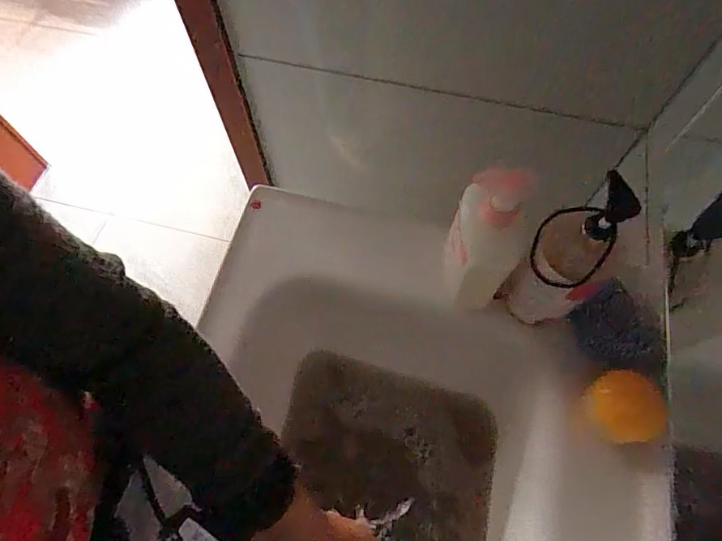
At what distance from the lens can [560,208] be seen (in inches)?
14.89

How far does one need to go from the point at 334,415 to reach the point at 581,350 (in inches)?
11.88

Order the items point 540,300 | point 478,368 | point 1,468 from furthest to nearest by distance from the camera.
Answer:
point 478,368 > point 540,300 > point 1,468

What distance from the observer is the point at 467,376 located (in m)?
0.56

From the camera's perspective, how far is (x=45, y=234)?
0.824ft

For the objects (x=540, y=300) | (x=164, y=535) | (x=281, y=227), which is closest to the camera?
(x=164, y=535)

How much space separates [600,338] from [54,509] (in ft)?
1.53

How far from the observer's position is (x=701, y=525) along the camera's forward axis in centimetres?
49.9

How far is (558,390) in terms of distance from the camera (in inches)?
19.82

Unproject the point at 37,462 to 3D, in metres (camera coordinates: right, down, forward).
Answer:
(-0.157, 0.093, 0.221)

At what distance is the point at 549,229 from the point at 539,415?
0.775ft

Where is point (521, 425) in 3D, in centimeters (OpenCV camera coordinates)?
(18.5, 17.9, 52.4)

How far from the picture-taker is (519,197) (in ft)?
1.27

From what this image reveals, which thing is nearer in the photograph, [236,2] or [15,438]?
[15,438]

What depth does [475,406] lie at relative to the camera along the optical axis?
549 millimetres

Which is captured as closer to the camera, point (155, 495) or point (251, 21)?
point (155, 495)

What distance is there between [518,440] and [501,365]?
0.09 metres

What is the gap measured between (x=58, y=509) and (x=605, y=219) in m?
0.40

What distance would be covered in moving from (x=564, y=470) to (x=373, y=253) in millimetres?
323

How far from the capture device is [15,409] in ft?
0.67

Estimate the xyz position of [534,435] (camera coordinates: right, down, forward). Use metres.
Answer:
(0.196, 0.187, 0.515)

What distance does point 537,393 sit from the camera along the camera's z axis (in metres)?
0.52

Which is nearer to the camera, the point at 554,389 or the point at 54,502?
the point at 54,502
